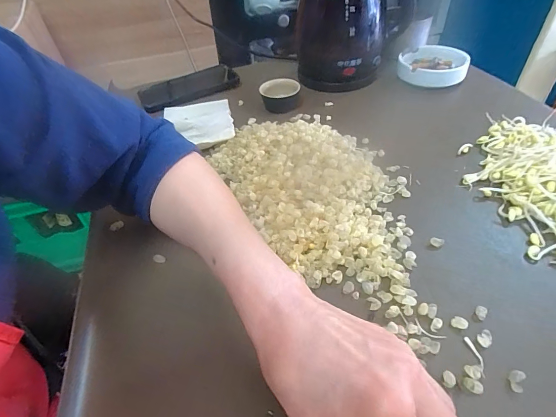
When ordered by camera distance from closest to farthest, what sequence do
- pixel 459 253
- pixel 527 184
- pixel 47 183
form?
pixel 47 183 < pixel 459 253 < pixel 527 184

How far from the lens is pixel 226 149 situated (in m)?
0.432

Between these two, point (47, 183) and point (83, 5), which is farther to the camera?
point (83, 5)

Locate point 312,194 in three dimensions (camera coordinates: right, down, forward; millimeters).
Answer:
(35, -15, 357)

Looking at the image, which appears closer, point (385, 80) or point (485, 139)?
point (485, 139)

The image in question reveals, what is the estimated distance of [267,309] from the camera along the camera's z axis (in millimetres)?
200

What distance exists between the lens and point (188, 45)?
915 mm

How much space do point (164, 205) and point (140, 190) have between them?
0.030 m

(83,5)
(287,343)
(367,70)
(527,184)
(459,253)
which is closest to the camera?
(287,343)

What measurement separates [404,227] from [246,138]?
0.218m

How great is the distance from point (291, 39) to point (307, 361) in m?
0.992

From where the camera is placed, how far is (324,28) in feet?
1.683

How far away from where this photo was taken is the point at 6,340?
0.666 feet

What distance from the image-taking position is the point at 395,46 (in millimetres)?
574

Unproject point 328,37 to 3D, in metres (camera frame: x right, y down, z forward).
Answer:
(0.074, -0.253, 0.514)

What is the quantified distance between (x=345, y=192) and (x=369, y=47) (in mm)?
270

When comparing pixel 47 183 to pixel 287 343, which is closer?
pixel 287 343

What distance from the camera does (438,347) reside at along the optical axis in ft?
0.837

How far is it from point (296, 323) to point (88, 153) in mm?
187

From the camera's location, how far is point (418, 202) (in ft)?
1.198

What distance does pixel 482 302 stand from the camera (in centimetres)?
28.0

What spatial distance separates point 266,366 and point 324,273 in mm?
119

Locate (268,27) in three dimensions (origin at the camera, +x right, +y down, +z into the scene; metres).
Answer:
(-0.030, -0.526, 1.003)
